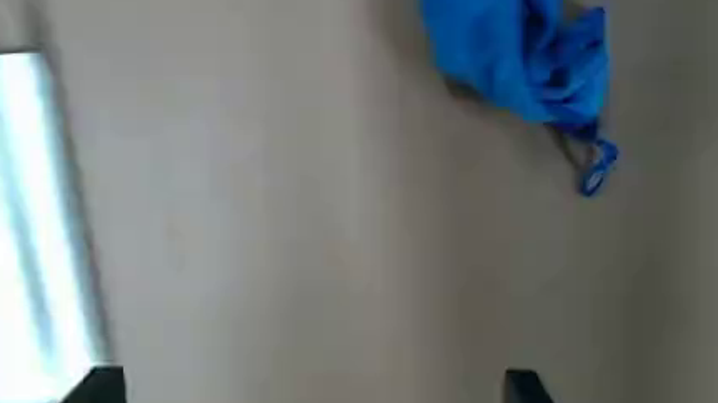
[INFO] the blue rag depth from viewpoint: 338 mm
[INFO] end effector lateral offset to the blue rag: 78 mm to the right
